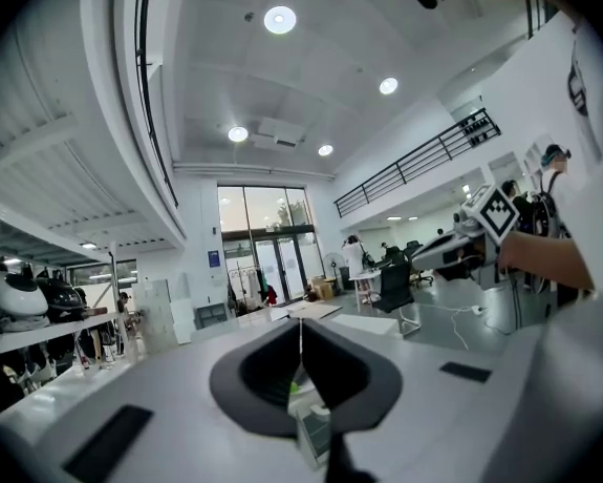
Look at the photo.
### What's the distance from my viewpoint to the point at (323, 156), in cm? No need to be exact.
607cm.

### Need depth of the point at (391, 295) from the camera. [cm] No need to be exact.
185cm.

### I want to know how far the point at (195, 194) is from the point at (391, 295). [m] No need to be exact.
5.37m.

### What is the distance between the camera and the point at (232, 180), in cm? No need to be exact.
484cm.

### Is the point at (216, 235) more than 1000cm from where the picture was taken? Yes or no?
No.

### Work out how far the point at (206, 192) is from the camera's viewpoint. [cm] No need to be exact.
435cm.

